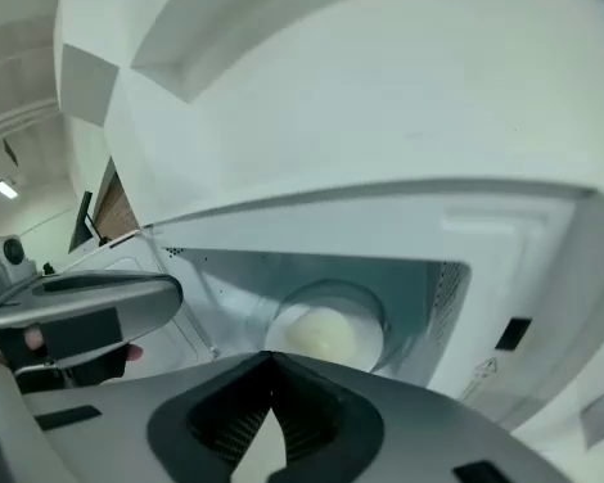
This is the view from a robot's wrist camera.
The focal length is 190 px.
Camera distance of the spot at pixel <125, 206>? 118.0 centimeters
Is the spot at pixel <426, 233> more than 4 centimeters from where the picture was taken? (Y/N) Y
Does the spot at pixel <246, 154> appear closer to the camera than the spot at pixel <325, 247> in this picture? (Y/N) N
The spot at pixel <189, 252> from the spot at pixel <325, 247>, distance? 21.8 centimeters
